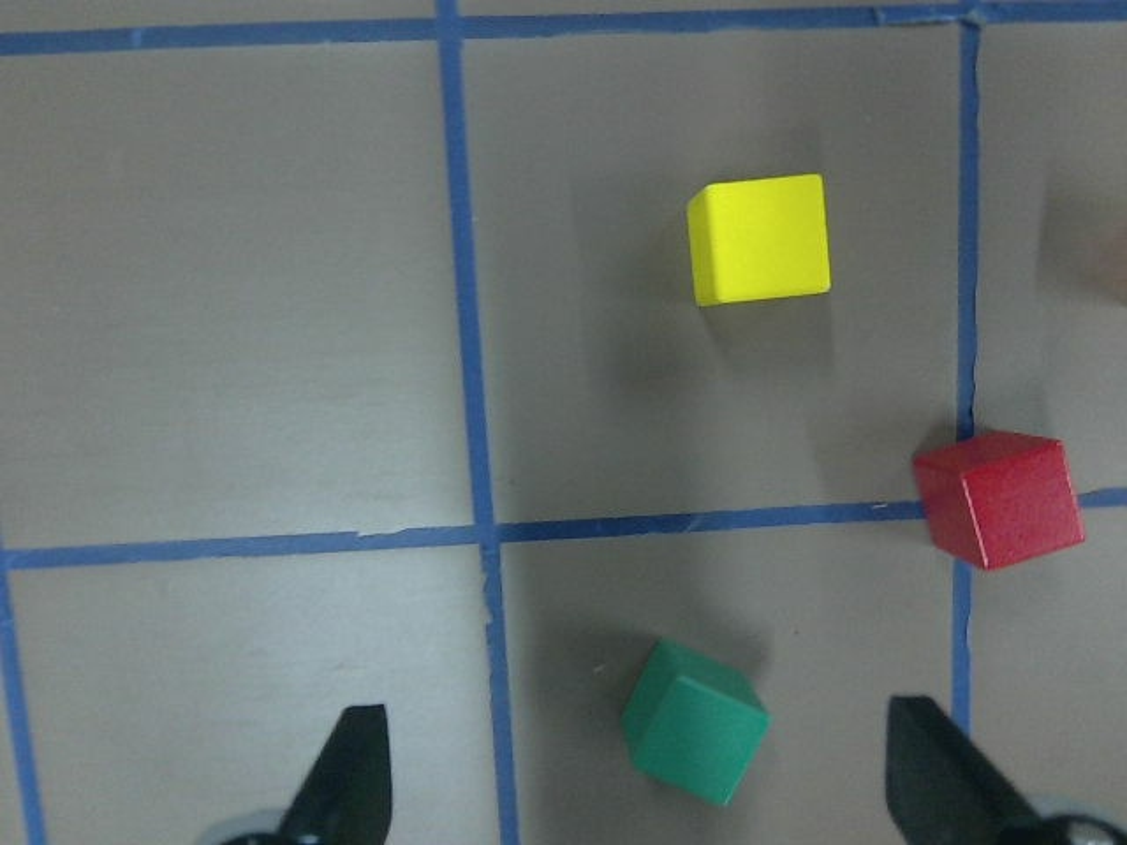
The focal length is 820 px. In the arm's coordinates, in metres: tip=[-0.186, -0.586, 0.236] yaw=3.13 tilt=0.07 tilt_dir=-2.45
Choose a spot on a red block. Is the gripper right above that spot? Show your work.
Red block: at (999, 497)
Spot straight below the gripper: (570, 511)
Offset right in the picture ~ 0.187 m
Offset up in the picture ~ 0.009 m
Picture right, in the arm's axes = (cos(yaw), sin(yaw)) = (cos(3.13), sin(3.13)) = (-1.000, 0.012)
Picture up, in the arm's axes = (-sin(yaw), cos(yaw)) = (-0.012, -1.000)
Move = offset right * picture right + offset up * picture up = 0.187 * (-1.000, 0.012) + 0.009 * (-0.012, -1.000) = (-0.187, -0.007) m
Goal = tip + move = (-0.186, -0.586) + (-0.187, -0.007) = (-0.373, -0.593) m
Length of the move = sqrt((-0.187)**2 + (-0.007)**2) = 0.187 m
Lined up (within 0.02 m)? 0.187 >= 0.02, so no
